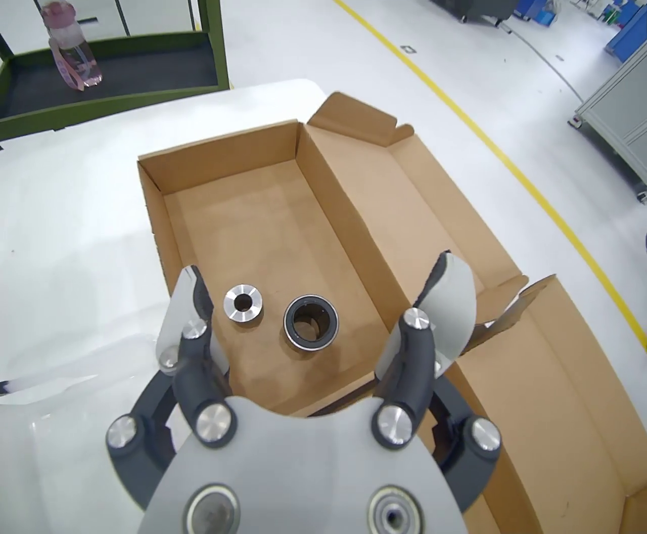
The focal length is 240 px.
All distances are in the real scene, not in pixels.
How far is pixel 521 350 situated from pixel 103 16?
2.284 metres

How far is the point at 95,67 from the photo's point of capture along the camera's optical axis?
64.0 centimetres

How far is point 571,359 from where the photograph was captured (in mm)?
302

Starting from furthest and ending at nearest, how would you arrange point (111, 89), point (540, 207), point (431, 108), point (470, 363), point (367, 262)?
point (431, 108) > point (540, 207) > point (111, 89) > point (367, 262) > point (470, 363)

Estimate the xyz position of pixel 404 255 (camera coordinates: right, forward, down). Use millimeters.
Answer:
(100, 275, -2)

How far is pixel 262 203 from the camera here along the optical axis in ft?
1.123

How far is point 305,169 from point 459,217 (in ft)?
0.876

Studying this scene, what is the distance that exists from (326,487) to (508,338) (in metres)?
0.329

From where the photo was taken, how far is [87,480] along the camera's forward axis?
0.669 feet

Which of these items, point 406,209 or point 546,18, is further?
point 546,18

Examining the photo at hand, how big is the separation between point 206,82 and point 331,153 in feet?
2.124

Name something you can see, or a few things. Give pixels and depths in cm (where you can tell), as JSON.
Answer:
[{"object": "silver ring", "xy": [243, 303]}, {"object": "black-rimmed bearing", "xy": [310, 321], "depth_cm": 27.5}]

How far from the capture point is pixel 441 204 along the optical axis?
0.406 meters

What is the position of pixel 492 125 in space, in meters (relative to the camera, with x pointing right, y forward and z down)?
(1.227, 1.594, -0.914)

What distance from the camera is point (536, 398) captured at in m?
0.249

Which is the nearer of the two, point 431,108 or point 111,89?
point 111,89

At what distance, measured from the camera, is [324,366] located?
270 millimetres

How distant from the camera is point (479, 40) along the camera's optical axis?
2.156 metres
